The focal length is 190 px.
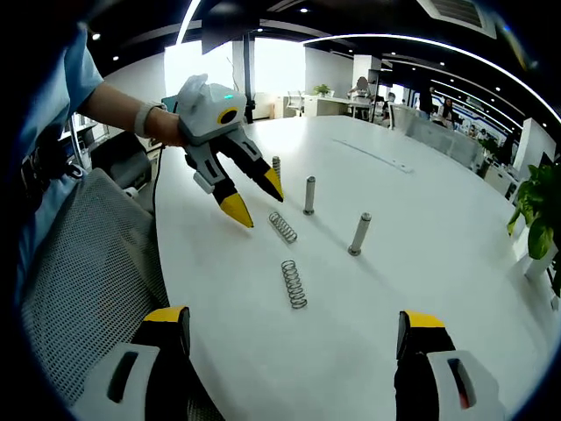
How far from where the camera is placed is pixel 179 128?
0.185 meters

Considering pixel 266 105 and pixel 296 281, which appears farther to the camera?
pixel 266 105

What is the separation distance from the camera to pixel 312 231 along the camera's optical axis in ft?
0.815

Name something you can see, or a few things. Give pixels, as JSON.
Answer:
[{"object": "light blue sleeve", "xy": [74, 74]}]

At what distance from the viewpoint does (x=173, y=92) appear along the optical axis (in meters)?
2.713

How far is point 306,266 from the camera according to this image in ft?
0.679

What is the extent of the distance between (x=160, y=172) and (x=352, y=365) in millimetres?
583

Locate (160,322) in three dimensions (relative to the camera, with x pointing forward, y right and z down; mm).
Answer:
(71, -67, 52)

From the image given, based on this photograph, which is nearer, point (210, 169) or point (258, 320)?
point (258, 320)

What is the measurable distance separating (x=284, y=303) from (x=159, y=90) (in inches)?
185.53

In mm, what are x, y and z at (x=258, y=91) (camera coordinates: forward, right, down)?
(3625, -720, -3163)

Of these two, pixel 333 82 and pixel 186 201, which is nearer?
pixel 186 201

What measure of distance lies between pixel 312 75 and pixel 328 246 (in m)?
5.170

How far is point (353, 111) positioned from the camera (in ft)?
9.962

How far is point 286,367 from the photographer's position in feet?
0.405

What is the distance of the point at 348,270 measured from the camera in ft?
0.660

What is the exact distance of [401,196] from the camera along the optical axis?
1.063 ft

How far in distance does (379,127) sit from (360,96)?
10.120ft
